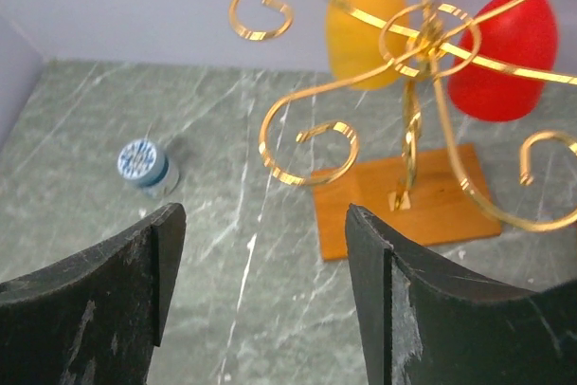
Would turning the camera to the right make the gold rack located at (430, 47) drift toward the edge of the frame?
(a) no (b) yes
a
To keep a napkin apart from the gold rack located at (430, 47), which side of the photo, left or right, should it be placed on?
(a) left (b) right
a
